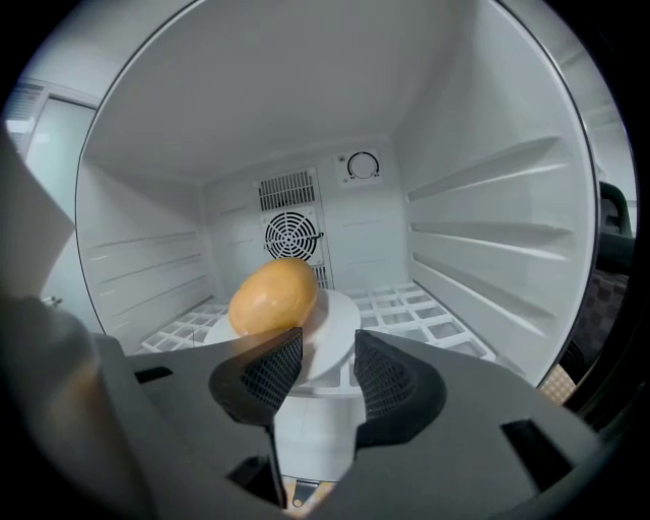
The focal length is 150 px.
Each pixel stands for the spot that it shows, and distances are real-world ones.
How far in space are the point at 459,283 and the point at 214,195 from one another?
37.5cm

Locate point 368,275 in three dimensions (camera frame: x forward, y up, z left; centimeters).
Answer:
(24.0, -2.9, -6.7)

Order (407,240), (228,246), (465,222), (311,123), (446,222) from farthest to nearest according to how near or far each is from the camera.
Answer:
(228,246)
(407,240)
(311,123)
(446,222)
(465,222)

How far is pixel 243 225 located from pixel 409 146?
27.4 centimetres

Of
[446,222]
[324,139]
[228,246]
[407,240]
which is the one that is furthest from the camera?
[228,246]

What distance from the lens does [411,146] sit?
0.15m

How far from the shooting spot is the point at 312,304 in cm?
12.3

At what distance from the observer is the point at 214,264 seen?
10.18 inches

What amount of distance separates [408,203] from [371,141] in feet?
0.35

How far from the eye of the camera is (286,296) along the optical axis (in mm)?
115

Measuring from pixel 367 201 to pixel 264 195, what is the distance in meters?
0.16

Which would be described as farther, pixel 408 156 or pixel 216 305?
pixel 216 305

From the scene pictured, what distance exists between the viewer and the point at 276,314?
0.11 m

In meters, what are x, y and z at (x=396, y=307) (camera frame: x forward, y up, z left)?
(0.162, -0.057, -0.080)

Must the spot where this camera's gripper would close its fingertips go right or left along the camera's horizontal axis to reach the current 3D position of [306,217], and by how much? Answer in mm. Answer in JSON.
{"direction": "left", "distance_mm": 23}

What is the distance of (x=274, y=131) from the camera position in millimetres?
149

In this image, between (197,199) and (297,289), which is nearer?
(297,289)

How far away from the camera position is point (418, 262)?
0.625ft

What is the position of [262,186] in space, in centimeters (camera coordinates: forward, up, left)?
(22.6, 11.6, 10.4)

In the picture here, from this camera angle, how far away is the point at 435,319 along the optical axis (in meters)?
0.12

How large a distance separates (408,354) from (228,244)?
0.30m

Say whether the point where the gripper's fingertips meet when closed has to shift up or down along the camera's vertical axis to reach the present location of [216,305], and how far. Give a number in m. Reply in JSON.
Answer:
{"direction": "down", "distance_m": 0.029}

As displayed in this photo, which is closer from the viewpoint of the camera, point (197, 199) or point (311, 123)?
point (311, 123)

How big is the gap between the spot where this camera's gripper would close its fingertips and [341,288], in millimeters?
146

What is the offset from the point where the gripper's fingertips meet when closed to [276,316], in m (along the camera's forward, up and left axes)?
(0.005, 0.008, 0.031)

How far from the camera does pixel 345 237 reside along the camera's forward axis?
23.2cm

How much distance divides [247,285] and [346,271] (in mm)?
157
